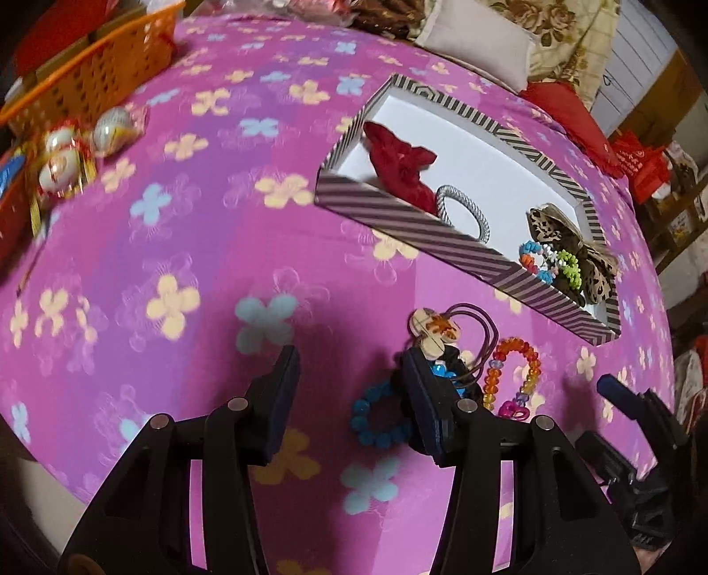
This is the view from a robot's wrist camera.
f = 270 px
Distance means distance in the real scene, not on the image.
The distance separating the spot at pixel <267, 422> and the spot at pixel <363, 291> is roughly 0.115 m.
The distance separating the spot at pixel <336, 313> and the spot at pixel <149, 312> is roughly 0.121 m.
The distance separating the spot at pixel <371, 250> and the spot at pixel <172, 102> is roughly 0.287 m.
The front-to-back separation from the spot at pixel <267, 422> back to the spot at pixel <336, 313> is 0.094 m.
The depth of the spot at pixel <178, 309> is 0.143 m.
The distance from the camera to the spot at pixel <149, 312> is 0.137 m.
The distance between the camera and the spot at pixel <172, 102> comes out to 0.207 m.
